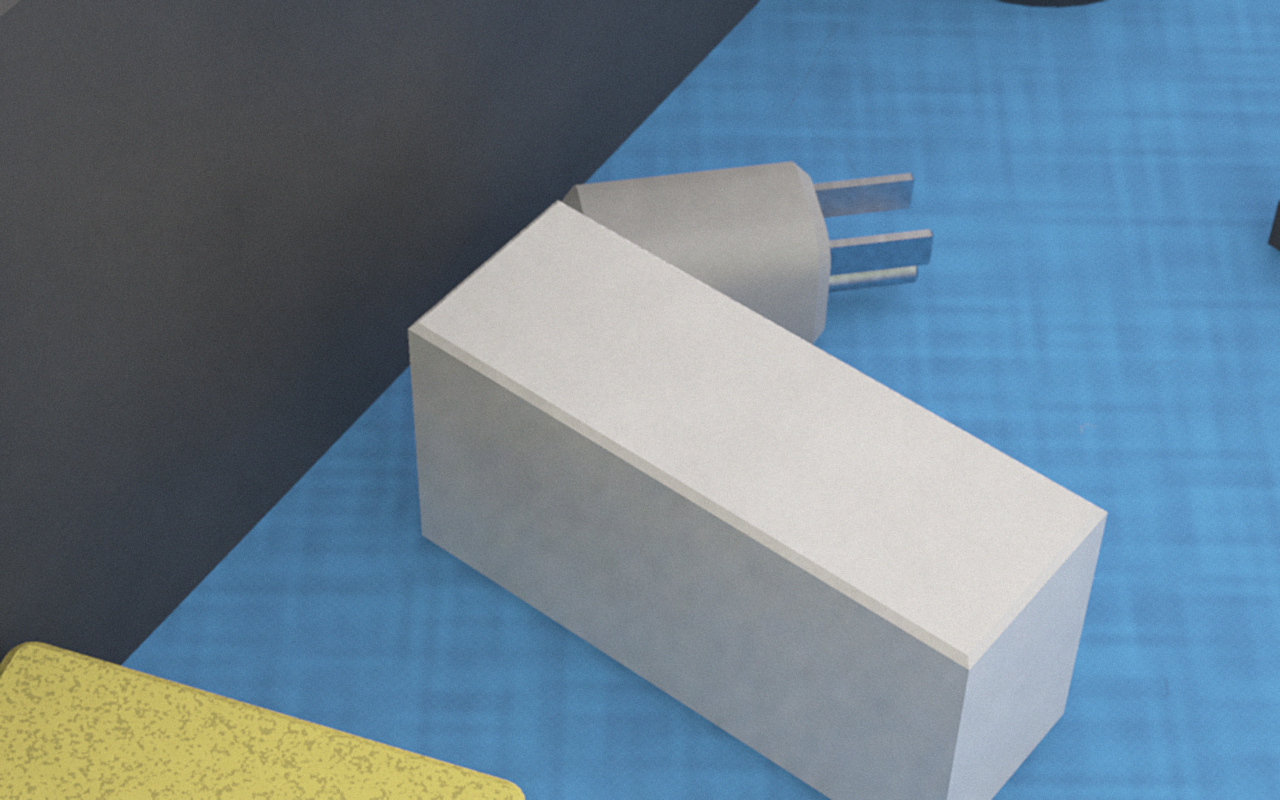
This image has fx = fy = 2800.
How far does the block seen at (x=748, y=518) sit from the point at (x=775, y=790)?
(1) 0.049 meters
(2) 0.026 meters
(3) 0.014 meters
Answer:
1
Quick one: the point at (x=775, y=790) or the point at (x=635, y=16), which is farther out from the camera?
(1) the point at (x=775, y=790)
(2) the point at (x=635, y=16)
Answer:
2
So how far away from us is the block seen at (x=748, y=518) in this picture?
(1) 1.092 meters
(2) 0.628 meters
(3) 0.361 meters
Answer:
3
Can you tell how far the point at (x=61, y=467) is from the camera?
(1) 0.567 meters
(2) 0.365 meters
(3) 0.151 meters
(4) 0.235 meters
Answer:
2
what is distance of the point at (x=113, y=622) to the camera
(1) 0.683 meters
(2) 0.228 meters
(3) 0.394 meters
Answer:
3
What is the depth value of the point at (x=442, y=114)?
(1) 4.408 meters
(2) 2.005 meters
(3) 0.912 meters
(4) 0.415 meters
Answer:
4
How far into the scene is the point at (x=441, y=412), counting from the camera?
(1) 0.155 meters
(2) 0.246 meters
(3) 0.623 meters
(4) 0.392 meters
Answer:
4
